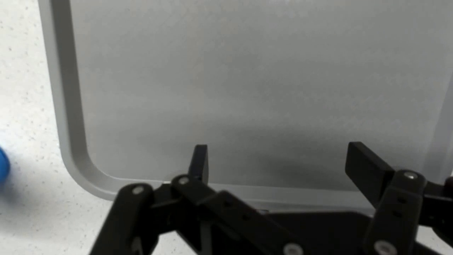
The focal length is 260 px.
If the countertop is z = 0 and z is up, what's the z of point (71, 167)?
0.6 in
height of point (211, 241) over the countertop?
7.5 in
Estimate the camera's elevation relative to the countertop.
10.5 in
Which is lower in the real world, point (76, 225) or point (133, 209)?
point (76, 225)
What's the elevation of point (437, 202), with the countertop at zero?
6.8 in
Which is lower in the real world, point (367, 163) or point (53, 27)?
point (53, 27)
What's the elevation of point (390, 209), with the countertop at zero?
7.6 in
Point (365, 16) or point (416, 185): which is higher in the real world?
point (416, 185)
